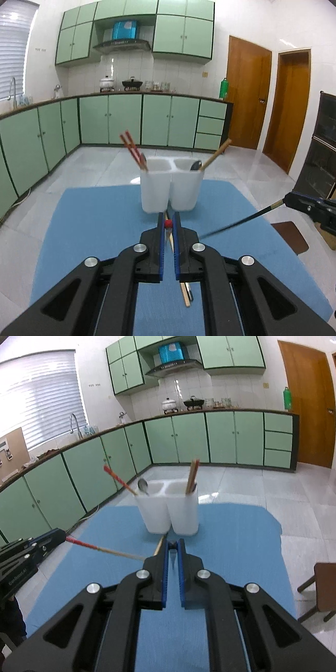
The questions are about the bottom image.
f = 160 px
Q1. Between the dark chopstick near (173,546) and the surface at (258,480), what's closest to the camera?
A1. the dark chopstick near (173,546)

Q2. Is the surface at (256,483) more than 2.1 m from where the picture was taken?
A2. no

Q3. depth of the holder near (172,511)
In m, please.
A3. about 0.362 m

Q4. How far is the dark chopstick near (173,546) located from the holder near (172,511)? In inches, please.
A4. about 9.3 in

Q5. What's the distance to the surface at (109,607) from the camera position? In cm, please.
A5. about 6.5 cm

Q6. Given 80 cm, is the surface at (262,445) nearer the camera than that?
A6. no

